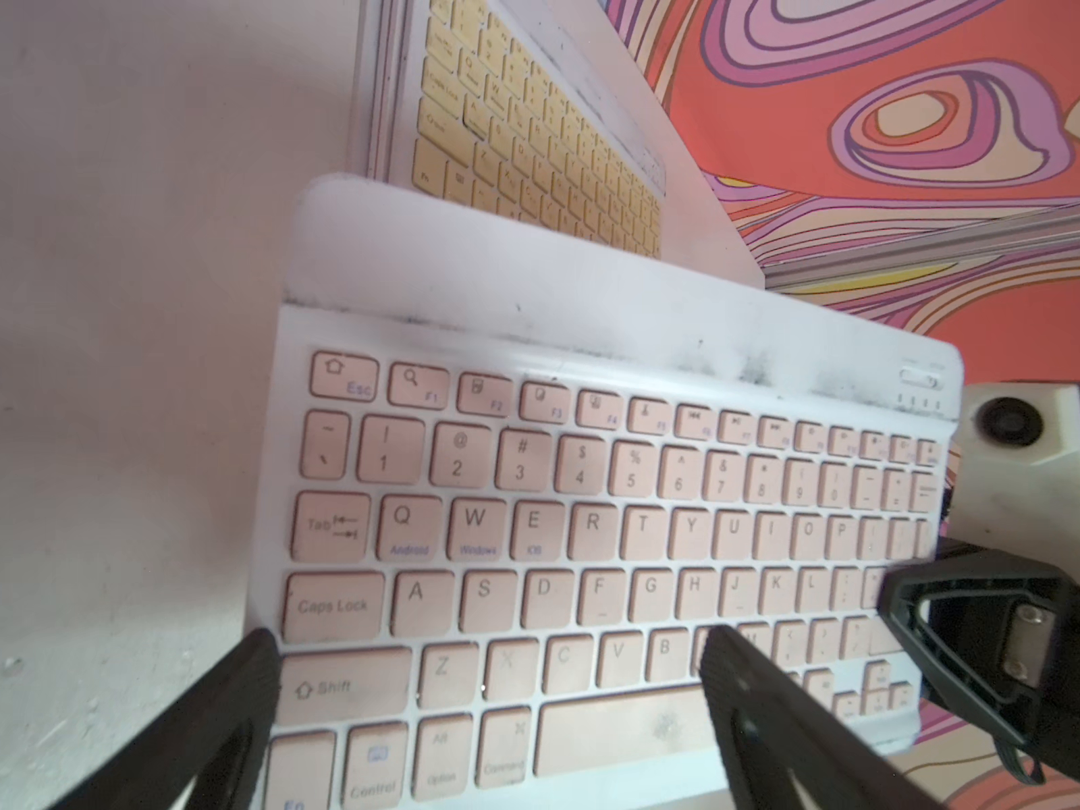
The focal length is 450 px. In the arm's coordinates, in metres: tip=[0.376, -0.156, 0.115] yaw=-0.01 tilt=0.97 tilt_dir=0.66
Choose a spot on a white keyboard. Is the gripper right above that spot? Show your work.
White keyboard: at (530, 507)
Where the gripper would land: (427, 627)
Offset right in the image ≈ 0.025 m
Offset up in the image ≈ 0.025 m
Image right, in the arm's axes = (cos(yaw), sin(yaw)) = (cos(-0.01), sin(-0.01)) = (1.000, -0.010)
Image up, in the arm's axes = (-sin(yaw), cos(yaw)) = (0.010, 1.000)
Move = offset right · image right + offset up · image up = 0.025 · (1.000, -0.010) + 0.025 · (0.010, 1.000) = (0.025, 0.025) m
Goal = tip + move = (0.376, -0.156) + (0.025, 0.025) = (0.401, -0.131) m
Length of the move = √(0.025² + 0.025²) = 0.035 m
Lined up (within 0.02 m)? 0.035 ≥ 0.02, so no
